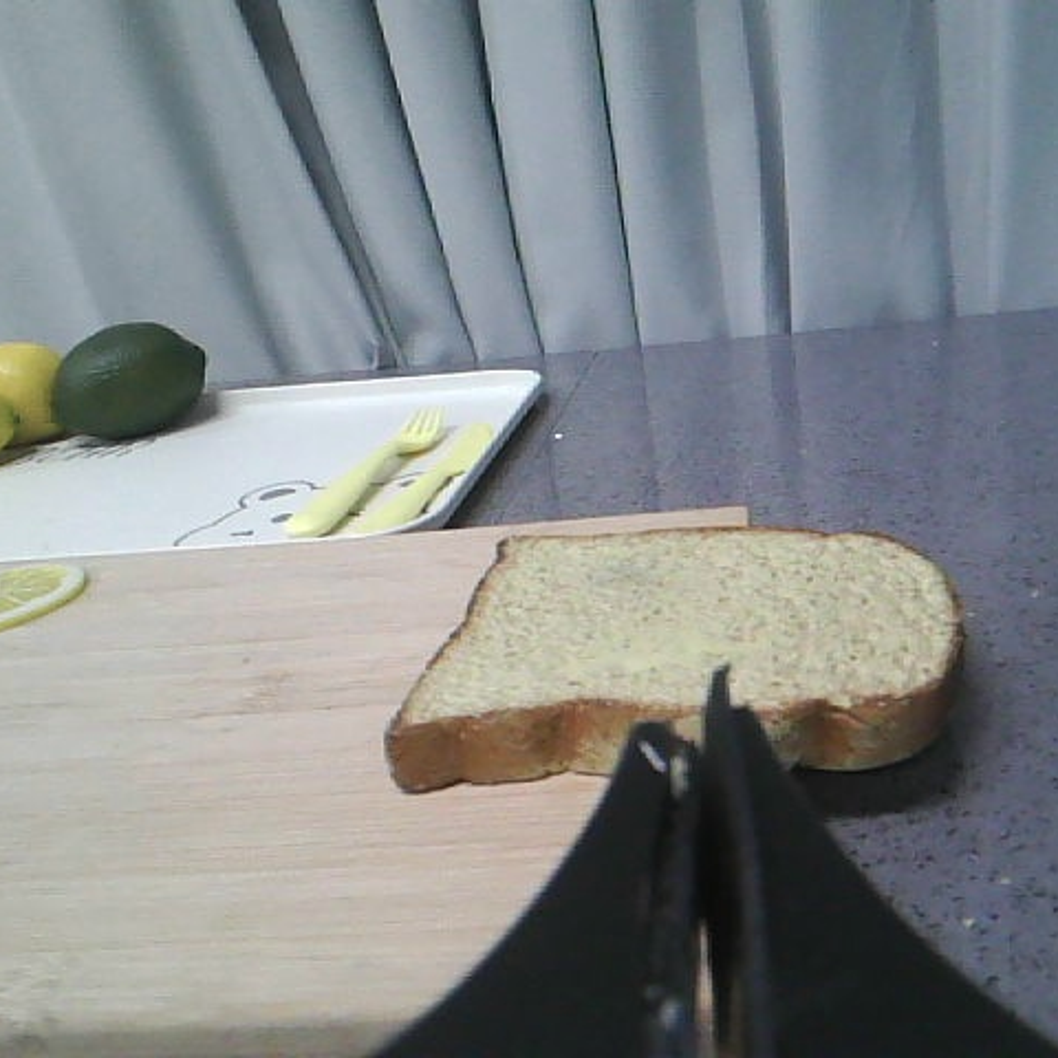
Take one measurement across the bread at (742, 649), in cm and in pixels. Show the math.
Actual size ~ 14.0 cm
Edges: (428, 665), (961, 639)
Size in the image = sqrt((961 - 428)**2 + (665 - 639)**2) = 534 px
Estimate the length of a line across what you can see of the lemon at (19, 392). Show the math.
Actual size ~ 6.2 cm
Edges: (19, 342), (19, 444)
Size in the image = 444 - 342 = 102 px
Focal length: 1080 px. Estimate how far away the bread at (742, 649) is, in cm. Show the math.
Distance = focal length * actual size / size in the image = 1080 * 14.0 / 534 = 28.3 cm
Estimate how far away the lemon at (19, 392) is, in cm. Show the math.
Distance = focal length * actual size / size in the image = 1080 * 6.2 / 102 = 65.6 cm
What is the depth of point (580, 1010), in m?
0.065
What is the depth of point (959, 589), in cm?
36.9
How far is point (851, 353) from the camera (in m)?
0.692
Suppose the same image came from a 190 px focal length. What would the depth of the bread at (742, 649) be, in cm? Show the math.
Distance = focal length * actual size / size in the image = 190 * 14.0 / 534 = 5.0 cm
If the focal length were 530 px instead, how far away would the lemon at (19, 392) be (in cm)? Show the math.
Distance = focal length * actual size / size in the image = 530 * 6.2 / 102 = 32.2 cm
